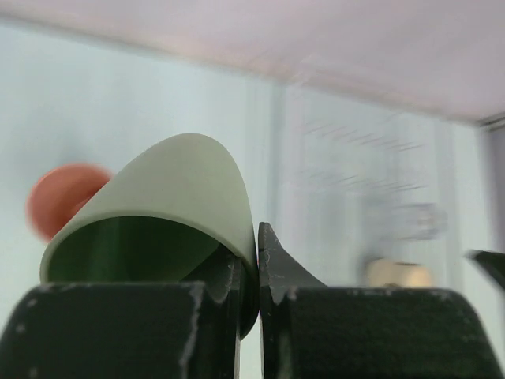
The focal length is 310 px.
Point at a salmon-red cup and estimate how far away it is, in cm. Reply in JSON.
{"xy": [65, 189], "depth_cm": 32.3}
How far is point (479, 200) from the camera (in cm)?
74.4
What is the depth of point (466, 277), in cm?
68.8
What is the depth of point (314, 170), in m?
0.592
